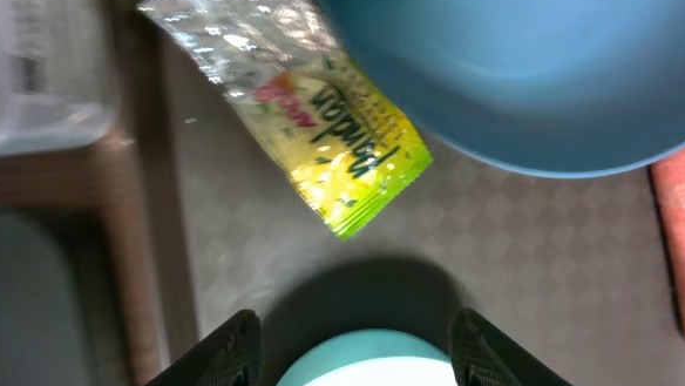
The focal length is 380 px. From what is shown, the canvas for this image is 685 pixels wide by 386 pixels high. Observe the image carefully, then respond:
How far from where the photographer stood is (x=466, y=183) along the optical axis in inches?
7.04

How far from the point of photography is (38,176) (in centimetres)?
15.7

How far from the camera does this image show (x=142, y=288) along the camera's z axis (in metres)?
0.166

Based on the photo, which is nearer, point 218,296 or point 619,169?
point 619,169

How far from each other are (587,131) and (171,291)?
0.189 m

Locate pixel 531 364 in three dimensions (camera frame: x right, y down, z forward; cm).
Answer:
(3.2, 2.9, 6.3)

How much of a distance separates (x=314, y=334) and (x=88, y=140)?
0.126 m

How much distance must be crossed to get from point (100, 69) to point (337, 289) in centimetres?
13.1

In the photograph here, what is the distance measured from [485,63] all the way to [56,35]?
0.159 metres

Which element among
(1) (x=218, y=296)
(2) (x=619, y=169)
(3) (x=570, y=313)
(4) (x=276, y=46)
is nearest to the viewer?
(2) (x=619, y=169)

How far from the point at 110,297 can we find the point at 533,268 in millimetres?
198

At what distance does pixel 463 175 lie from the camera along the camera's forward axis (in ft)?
0.584

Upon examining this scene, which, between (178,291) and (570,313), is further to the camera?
(570,313)

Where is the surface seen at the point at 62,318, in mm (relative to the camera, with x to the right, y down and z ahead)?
(-102, 46, 140)

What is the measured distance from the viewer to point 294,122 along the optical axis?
0.151 metres

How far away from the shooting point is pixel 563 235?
0.618 ft

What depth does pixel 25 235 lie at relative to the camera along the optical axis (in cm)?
13.7

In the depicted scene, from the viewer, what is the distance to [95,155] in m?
0.158

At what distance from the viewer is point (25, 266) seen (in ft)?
0.450

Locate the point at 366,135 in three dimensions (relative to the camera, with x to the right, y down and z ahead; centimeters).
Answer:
(1.0, -2.4, 15.6)

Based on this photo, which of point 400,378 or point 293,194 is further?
point 293,194

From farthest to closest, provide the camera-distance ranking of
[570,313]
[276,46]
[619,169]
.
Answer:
[570,313], [276,46], [619,169]

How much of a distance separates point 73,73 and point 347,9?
9.3cm
